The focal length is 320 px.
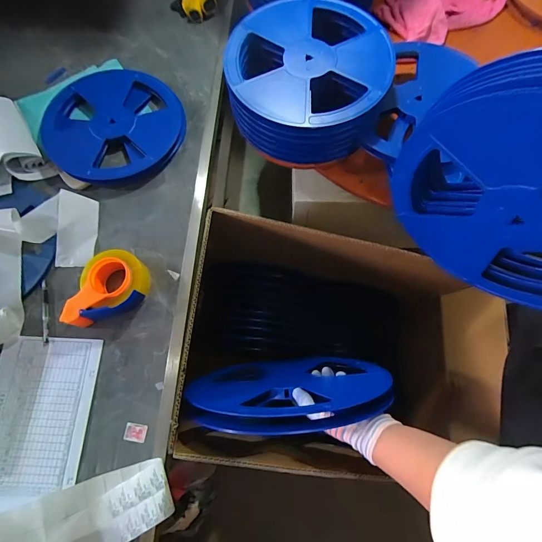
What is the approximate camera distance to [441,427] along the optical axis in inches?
25.64

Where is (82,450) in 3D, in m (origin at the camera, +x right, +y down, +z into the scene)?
(-0.350, 0.333, 0.602)

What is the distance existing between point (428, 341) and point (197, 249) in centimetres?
55.7

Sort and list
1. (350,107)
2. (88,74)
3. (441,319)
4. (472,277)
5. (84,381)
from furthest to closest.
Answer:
1. (88,74)
2. (441,319)
3. (84,381)
4. (350,107)
5. (472,277)

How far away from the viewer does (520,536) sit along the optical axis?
0.705 feet

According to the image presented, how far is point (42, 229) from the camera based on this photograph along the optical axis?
72.4 centimetres

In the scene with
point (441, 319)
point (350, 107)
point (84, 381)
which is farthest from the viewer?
point (441, 319)

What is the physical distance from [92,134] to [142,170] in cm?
18.1

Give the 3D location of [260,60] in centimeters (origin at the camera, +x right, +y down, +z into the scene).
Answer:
(-2.3, -45.2, 69.8)

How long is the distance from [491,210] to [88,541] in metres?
0.819

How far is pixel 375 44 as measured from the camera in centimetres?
62.7

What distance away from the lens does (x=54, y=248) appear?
71.5 centimetres

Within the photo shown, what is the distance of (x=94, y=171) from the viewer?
2.408 feet

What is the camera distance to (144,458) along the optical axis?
1.946 feet

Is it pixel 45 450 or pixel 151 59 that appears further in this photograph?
pixel 151 59

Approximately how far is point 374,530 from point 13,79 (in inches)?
65.75

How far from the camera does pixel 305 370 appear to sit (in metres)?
0.593

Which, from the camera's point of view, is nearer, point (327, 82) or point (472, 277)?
point (472, 277)

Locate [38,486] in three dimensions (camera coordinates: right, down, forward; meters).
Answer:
(-0.417, 0.386, 0.581)

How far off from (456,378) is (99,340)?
744mm

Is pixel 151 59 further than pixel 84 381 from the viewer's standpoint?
Yes

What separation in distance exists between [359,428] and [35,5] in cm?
174.1

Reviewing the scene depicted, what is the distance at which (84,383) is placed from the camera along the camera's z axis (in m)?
0.643
